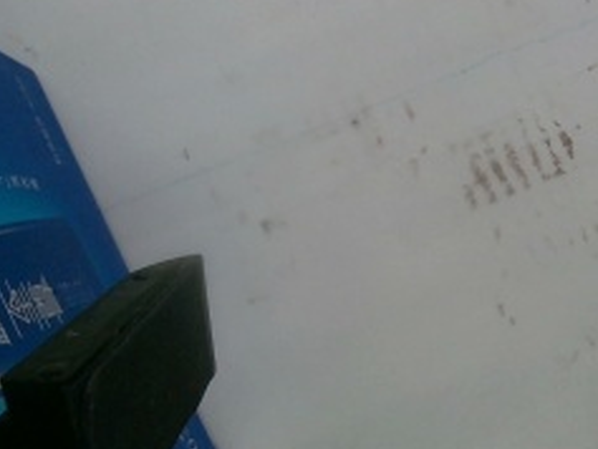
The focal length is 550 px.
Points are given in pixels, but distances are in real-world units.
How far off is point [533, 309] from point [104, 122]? 0.263 meters.
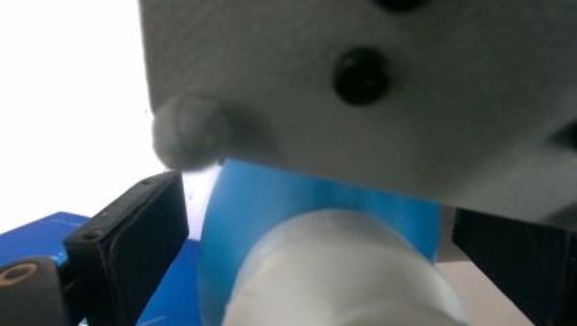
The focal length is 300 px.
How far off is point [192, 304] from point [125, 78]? 0.260 meters.
